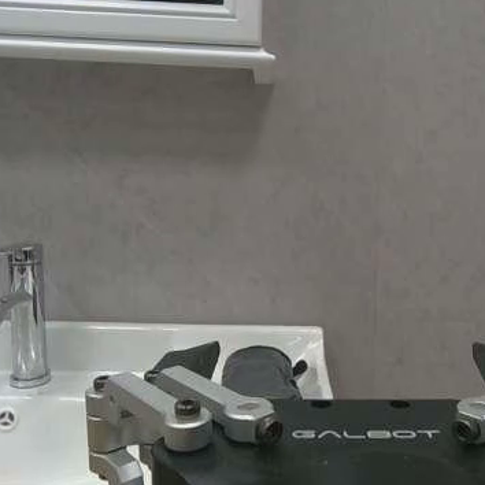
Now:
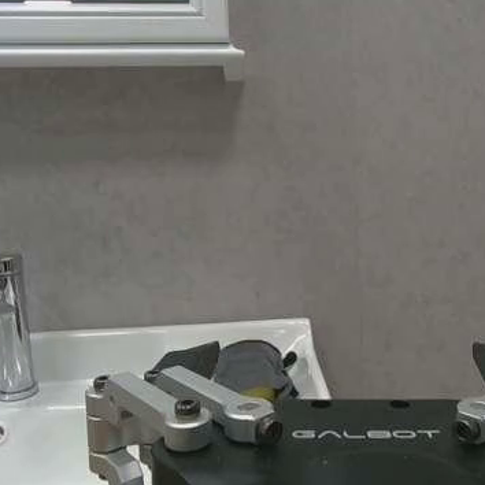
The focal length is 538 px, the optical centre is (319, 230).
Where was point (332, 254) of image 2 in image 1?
[350, 263]
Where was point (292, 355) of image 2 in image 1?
[302, 364]
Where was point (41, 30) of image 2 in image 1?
[76, 24]
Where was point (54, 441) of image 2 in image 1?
[61, 432]
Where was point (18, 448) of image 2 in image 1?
[27, 435]
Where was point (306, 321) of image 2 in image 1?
[319, 330]
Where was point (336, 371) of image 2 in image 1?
[346, 382]
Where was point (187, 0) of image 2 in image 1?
[221, 0]
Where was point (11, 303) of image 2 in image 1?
[29, 292]
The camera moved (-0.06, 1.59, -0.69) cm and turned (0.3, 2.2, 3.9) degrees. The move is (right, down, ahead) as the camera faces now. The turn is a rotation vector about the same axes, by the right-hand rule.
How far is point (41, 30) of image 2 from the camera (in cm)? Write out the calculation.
Same point in image 1: (76, 24)
Lens distortion: small
With the camera's turn undone = (76, 24) rotated by (-0.3, -2.2, -3.9) degrees = (37, 41)
Disparity in y = 41 - 30 = 11 px
Pixels from centre = 41 - 230 = -189 px
Depth = (focal length * move down - pixels from centre * move ahead) / disparity = (538 * 1.59 - (-189) * (-0.69)) / 11 = (855.42 - 130.41) / 11 = 725.01 / 11 = 65.9 cm
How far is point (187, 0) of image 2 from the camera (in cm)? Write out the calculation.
Same point in image 1: (221, 0)
Lens distortion: small
With the camera's turn undone = (221, 0) rotated by (-0.3, -2.2, -3.9) degrees = (184, 9)
Disparity in y = 9 - 0 = 9 px, too small to triangulate
Estimated depth ≈ 70.9 cm
